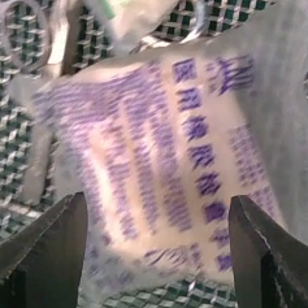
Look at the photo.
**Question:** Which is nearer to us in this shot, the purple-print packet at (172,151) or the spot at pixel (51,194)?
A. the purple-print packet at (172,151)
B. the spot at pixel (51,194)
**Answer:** A. the purple-print packet at (172,151)

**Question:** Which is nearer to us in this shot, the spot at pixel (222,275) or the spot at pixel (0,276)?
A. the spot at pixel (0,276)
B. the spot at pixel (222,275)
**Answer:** A. the spot at pixel (0,276)

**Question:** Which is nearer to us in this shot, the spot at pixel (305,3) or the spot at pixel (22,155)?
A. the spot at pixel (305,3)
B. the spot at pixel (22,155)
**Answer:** A. the spot at pixel (305,3)

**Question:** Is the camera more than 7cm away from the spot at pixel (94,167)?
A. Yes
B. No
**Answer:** A. Yes

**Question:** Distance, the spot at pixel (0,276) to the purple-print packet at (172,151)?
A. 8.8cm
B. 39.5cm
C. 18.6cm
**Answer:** A. 8.8cm

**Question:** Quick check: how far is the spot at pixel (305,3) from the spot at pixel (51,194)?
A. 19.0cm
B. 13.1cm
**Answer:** B. 13.1cm

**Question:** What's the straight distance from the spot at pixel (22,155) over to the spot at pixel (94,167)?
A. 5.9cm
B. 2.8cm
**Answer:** A. 5.9cm

